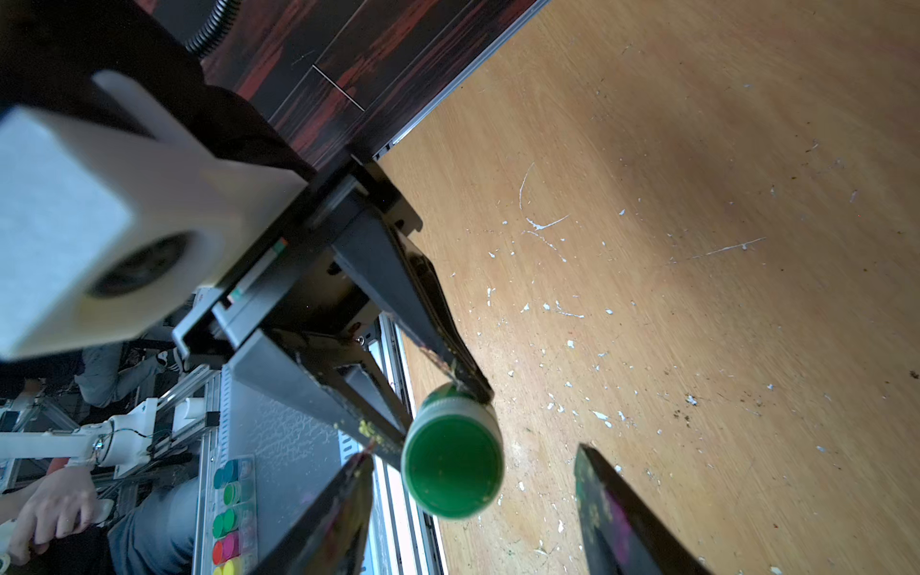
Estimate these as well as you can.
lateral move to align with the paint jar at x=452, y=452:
5 mm left.
